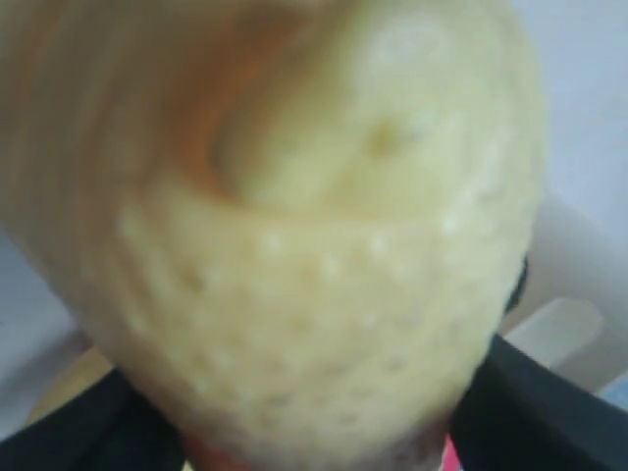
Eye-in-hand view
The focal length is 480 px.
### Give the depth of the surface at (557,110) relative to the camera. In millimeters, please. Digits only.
309

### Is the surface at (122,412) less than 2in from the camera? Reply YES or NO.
NO

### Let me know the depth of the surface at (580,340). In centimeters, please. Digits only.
29.1

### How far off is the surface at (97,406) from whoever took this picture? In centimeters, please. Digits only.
7.9

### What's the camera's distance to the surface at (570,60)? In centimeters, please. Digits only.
28.4

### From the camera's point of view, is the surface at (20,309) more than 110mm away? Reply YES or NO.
YES

